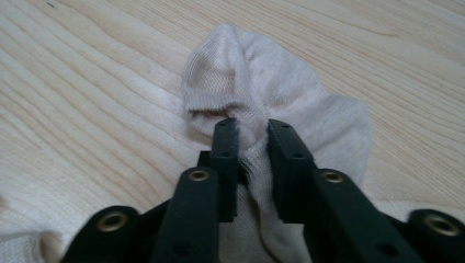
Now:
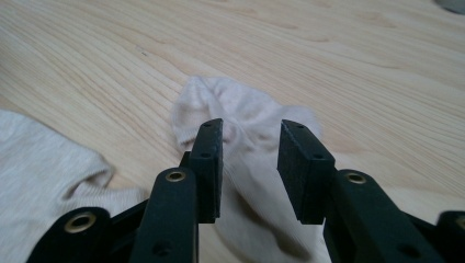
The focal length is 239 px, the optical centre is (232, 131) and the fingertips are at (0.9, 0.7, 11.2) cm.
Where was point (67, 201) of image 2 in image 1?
out of view
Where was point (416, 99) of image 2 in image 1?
[416, 78]
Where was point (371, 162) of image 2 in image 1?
[364, 167]
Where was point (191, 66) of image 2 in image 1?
[124, 26]
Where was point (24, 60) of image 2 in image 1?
out of view
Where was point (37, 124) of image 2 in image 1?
out of view
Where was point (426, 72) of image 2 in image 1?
[427, 42]
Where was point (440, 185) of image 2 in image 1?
[441, 194]
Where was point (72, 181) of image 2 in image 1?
out of view
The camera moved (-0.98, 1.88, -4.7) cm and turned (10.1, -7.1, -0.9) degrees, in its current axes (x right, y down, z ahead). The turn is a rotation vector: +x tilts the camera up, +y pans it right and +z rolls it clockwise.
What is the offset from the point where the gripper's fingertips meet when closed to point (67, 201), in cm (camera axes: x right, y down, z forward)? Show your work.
Match in image 1: out of view, so can't triangulate
Estimated depth: about 11.8 cm
Right of the camera = (x - centre x) * depth / focal length = (67 - 232) * 11.8 / 239 = -8.1 cm
Down from the camera = (y - centre y) * depth / focal length = (201 - 131) * 11.8 / 239 = 3.5 cm
Offset = (right, down, depth) - fingertips = (-8.1, 3.5, 11.8) - (0.9, 0.7, 11.2) = (-9.0, 2.8, 0.6) cm
Is that point where the fingertips would close? no
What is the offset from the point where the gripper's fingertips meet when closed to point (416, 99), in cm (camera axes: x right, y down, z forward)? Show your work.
Match in image 1: (416, 78)
Lens distortion: small
Corrected for the turn = (416, 78) rotated by (-10.1, 7.1, 0.9) degrees = (464, 121)
Disparity in x = 464 - 416 = 48 px
Pixels from centre = 464 - 232 = 232 px
Depth = (focal length * move right - pixels from centre * move ahead) / disparity = (239 * (-0.98) - 232 * (-4.7)) / 48 = (-234.22 - (-1090.4)) / 48 = 856.18 / 48 = 17.8 cm
Right of the camera: about 13.9 cm
Down from the camera: about -2.4 cm
Offset = (right, down, depth) - fingertips = (13.9, -2.4, 17.8) - (0.9, 0.7, 11.2) = (13.0, -3.1, 6.6) cm
Is that point where the fingertips would close? no
